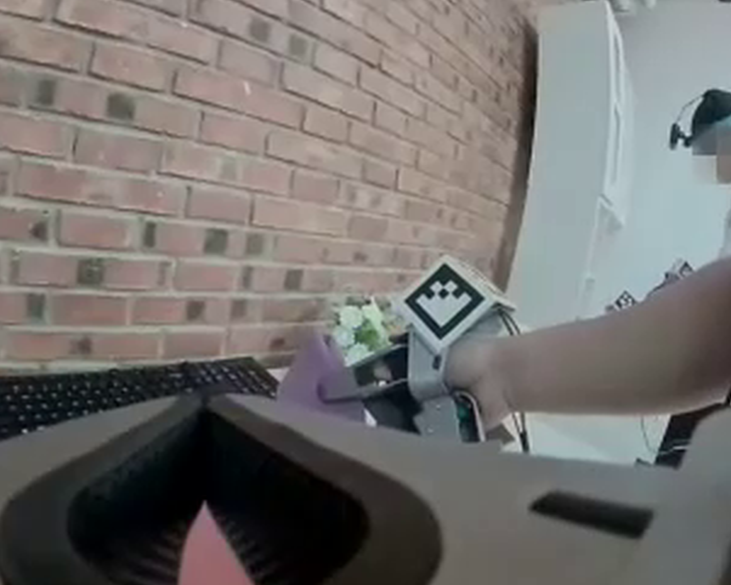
Point <452, 251> or point <472, 455>, farther from camera?
Answer:
point <452, 251>
What is the depth value of point <144, 23>? Say it as you would aloud.
Answer:
thirteen inches
At what distance from the camera does point <467, 212> appear? Say it as you would aloud.
Answer:
forty-six inches
camera to point <397, 457> distance pls
Say it as you would aloud.
Answer:
three inches
How far is point <326, 260> from me, looking through this camera? Say it as you would aloud.
Answer:
twenty-nine inches
